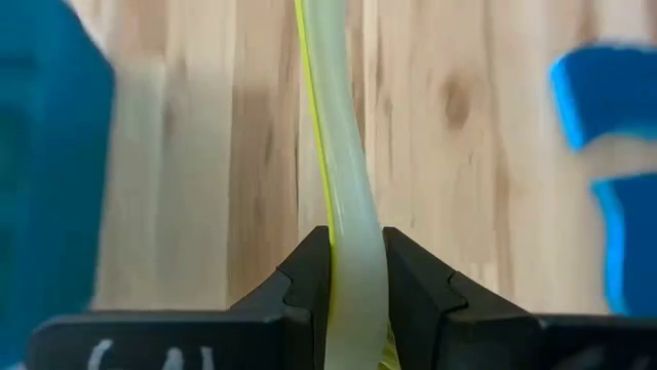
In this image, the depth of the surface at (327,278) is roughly 8.3 cm.
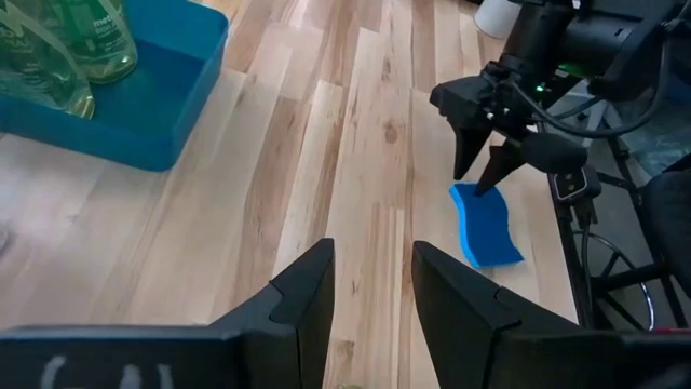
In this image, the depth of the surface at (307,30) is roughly 51.1 cm.
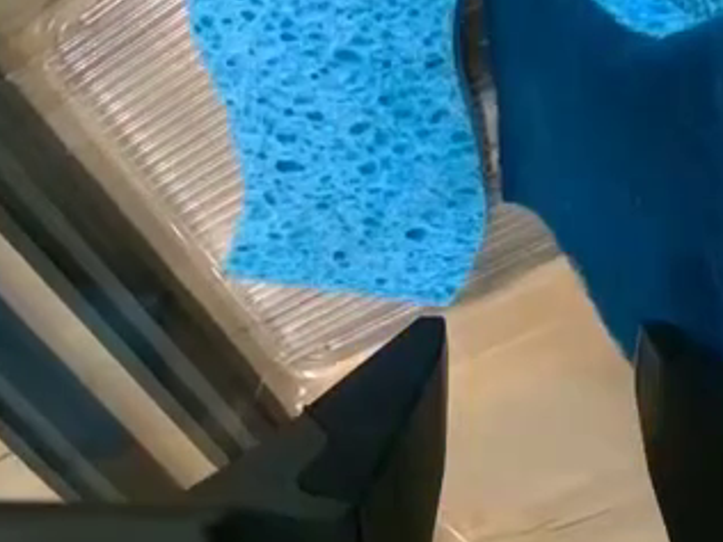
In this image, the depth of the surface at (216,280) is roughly 23.4 cm.
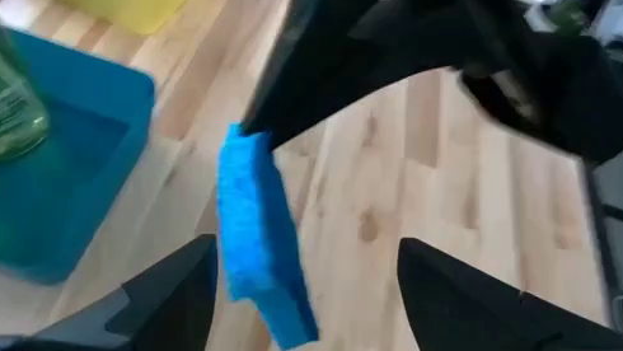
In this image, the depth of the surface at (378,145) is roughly 46.2 cm.
